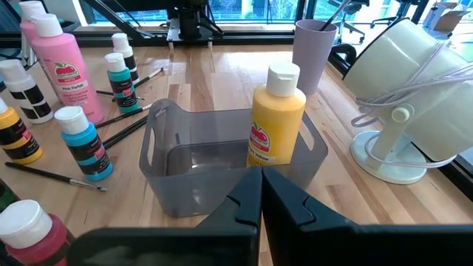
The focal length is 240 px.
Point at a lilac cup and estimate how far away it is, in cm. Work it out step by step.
Location: (314, 44)
Endpoints: (307, 93), (317, 20)
Apparent span = √((317 − 307)² + (93 − 20)²) = 74 px
Physical span ≈ 14.2 cm
Distance = focal length × physical span / apparent span = 240 × 14.2 / 74 = 46.1 cm
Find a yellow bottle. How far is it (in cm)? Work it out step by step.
Location: (275, 122)
Endpoints: (251, 112), (302, 116)
Apparent span = √((302 − 251)² + (116 − 112)²) = 51 px
Physical span ≈ 4.8 cm
Distance = focal length × physical span / apparent span = 240 × 4.8 / 51 = 22.6 cm
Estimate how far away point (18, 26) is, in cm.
260.9
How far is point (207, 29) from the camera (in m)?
0.693
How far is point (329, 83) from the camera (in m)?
0.545
